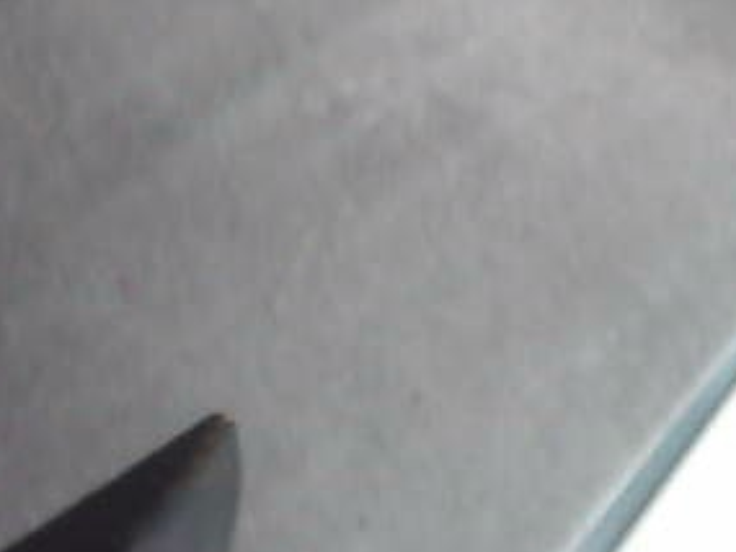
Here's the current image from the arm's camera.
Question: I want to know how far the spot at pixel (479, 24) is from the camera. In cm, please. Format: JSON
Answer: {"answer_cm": 43.6}

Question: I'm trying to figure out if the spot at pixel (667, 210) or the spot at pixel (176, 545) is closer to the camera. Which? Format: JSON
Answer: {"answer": "spot at pixel (176, 545)"}

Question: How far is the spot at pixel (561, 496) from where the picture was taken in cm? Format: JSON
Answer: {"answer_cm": 36.2}

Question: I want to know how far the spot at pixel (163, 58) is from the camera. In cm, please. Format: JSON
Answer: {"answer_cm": 39.3}

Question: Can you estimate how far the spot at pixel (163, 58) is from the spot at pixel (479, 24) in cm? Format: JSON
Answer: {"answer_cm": 11.8}

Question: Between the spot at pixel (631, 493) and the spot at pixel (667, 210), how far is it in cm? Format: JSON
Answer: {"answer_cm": 10.9}

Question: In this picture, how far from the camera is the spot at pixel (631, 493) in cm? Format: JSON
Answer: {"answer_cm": 37.0}

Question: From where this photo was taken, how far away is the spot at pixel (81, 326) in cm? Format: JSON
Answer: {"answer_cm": 34.8}

